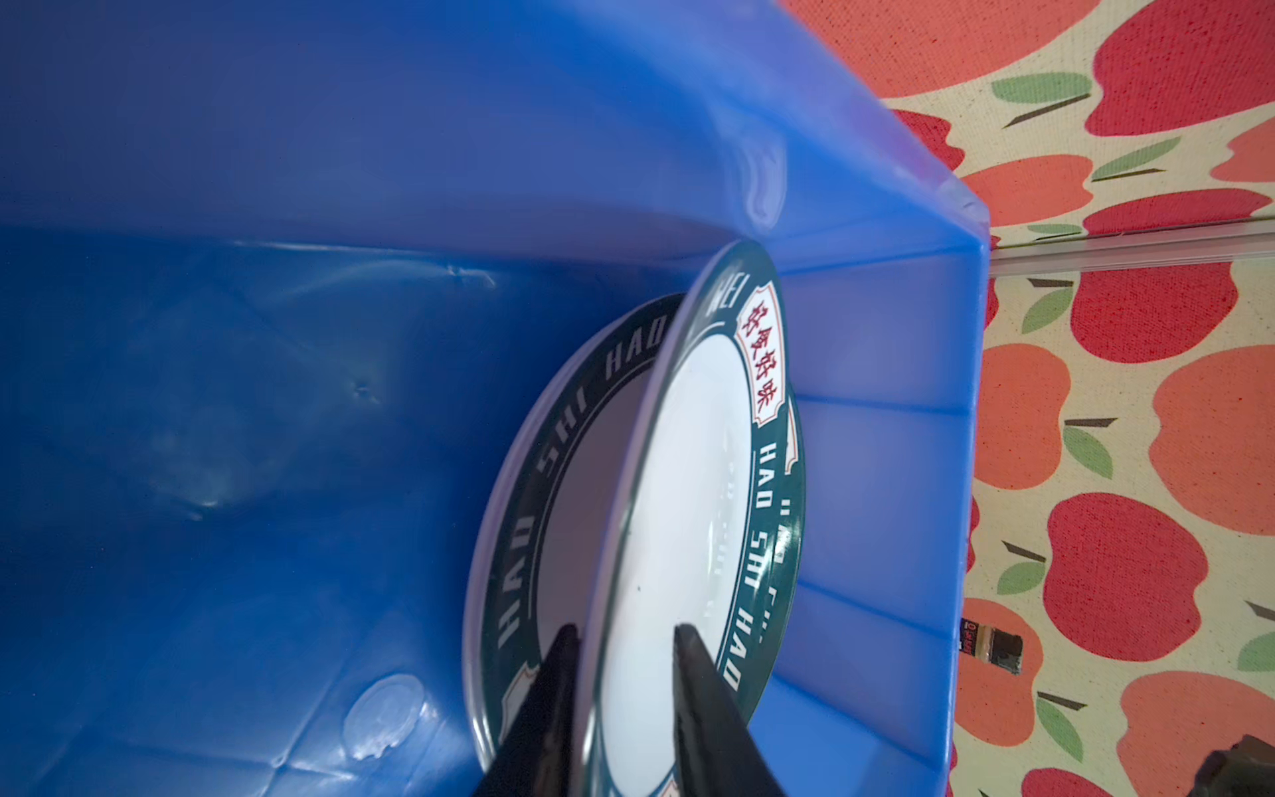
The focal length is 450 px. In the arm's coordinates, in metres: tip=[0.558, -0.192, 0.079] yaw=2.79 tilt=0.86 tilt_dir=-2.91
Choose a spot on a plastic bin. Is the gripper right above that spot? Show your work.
Plastic bin: pixel (263, 408)
Where the gripper would land: (607, 636)
Offset right in the image ≈ -0.052 m
Offset up in the image ≈ 0.047 m
Image right, in the arm's axes = (cos(yaw), sin(yaw)) = (cos(2.79), sin(2.79)) = (-0.939, 0.344)
Image up, in the arm's axes = (-sin(yaw), cos(yaw)) = (-0.344, -0.939)
Move = offset right × image right + offset up × image up = -0.052 × (-0.939, 0.344) + 0.047 × (-0.344, -0.939) = (0.033, -0.062) m
New position = tip + move = (0.558, -0.192) + (0.033, -0.062) = (0.591, -0.254) m
Length of the move = √(0.033² + (-0.062)²) = 0.070 m
Lined up (within 0.02 m)? 0.070 ≥ 0.02, so no
